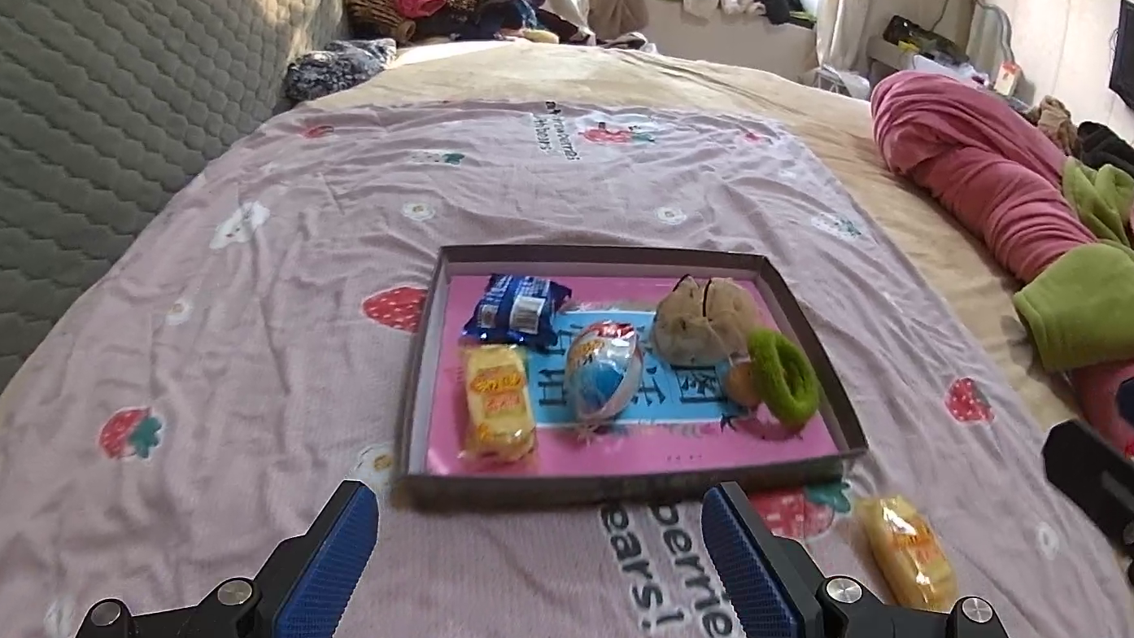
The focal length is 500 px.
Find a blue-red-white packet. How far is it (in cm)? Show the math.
Position in the image: (604, 370)
Edges: (599, 426), (606, 320)
Size in the image = √((606 − 599)² + (426 − 320)²) = 106 px
Actual size ≈ 6.8 cm
Distance = focal length × actual size / size in the image = 500 × 6.8 / 106 = 32.1 cm
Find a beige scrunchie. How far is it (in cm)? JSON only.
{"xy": [700, 317], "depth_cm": 36.2}
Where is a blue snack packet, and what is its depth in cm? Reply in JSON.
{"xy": [516, 309], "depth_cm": 37.4}
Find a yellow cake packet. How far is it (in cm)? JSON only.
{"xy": [500, 403], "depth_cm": 31.0}
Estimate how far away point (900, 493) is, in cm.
28.5
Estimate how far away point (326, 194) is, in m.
0.536
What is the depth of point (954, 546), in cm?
24.6
